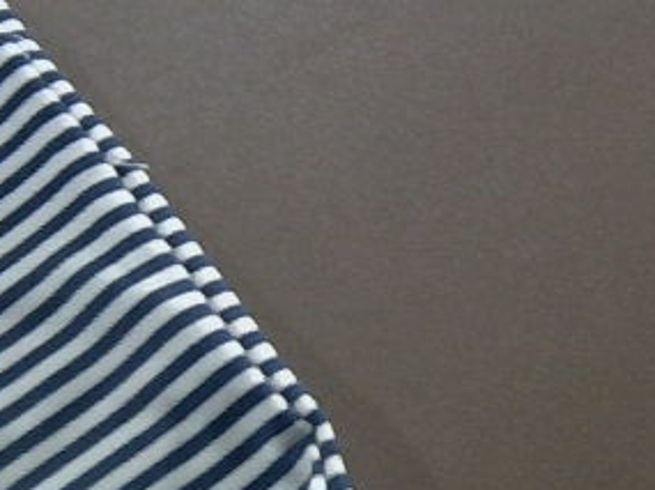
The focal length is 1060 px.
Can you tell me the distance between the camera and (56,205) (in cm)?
20.5

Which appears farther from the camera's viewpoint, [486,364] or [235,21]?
[235,21]

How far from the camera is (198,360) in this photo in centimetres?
18.9

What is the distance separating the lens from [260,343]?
192mm

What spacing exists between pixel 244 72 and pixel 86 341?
0.202 feet

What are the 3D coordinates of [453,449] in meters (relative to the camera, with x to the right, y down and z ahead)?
(0.022, 0.036, 0.187)

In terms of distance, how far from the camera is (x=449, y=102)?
8.15 inches

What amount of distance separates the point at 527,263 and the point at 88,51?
99mm

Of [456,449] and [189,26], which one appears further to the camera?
[189,26]

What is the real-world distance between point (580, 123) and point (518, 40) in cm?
2.1

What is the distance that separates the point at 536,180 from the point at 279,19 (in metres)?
0.062

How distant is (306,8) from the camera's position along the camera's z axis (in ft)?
0.712

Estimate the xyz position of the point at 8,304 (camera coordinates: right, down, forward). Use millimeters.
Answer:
(-60, 11, 201)

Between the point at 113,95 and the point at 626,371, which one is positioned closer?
the point at 626,371

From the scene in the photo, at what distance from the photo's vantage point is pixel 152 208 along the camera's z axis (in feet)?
0.673

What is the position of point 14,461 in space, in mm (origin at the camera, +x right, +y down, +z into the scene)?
(-55, 38, 191)

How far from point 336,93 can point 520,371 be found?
6.5cm

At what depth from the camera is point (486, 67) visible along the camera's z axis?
0.684 feet

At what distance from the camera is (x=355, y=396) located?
0.192 meters

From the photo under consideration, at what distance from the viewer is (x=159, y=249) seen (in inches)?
7.80

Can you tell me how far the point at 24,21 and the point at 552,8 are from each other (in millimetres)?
109
